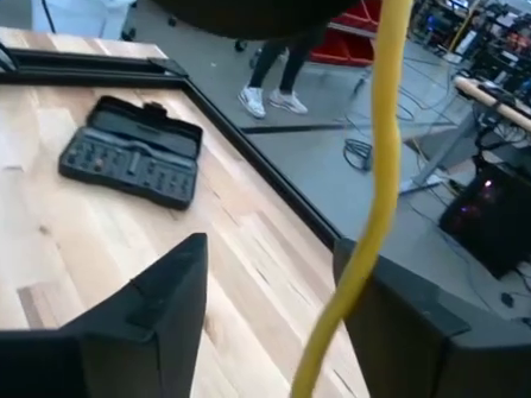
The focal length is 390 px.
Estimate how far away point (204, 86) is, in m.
2.626
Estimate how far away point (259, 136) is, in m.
2.372
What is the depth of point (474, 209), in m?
2.215
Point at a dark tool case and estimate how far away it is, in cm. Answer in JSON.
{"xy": [131, 153], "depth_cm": 48.0}
